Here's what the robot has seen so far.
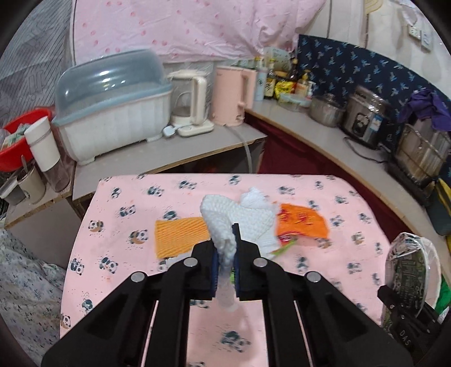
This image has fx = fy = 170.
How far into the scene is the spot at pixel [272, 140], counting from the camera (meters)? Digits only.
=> 0.734
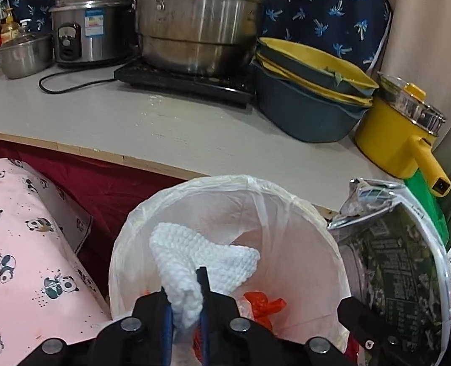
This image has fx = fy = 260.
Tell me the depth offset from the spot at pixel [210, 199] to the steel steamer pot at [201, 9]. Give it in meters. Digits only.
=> 0.067
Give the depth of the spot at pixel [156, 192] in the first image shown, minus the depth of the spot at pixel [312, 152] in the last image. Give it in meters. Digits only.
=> -0.083
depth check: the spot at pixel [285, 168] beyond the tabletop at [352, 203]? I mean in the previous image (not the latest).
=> Yes
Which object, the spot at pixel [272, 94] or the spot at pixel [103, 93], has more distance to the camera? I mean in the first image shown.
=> spot at pixel [272, 94]
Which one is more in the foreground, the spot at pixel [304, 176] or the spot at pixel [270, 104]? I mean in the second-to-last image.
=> spot at pixel [304, 176]
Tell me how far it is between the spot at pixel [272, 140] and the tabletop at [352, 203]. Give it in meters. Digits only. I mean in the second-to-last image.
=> 0.463
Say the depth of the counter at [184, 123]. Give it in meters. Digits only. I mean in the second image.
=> 0.409
